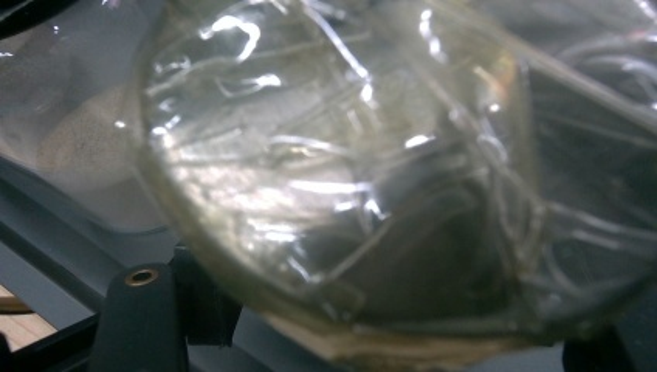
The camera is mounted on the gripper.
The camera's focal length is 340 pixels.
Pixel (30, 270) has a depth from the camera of 10.8 centimeters.
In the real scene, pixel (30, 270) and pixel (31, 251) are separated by 1.0 centimeters, point to point.
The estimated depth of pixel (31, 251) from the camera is 11.4 centimeters.
